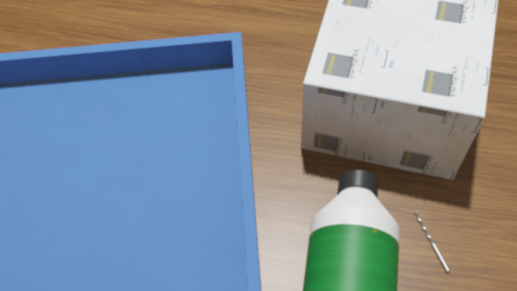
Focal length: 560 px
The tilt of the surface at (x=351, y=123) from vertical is 0 deg.
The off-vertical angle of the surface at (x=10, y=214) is 90 deg.
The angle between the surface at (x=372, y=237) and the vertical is 72 deg.
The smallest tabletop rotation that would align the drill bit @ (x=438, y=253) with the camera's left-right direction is 71 deg.
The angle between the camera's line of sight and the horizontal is 56 deg.
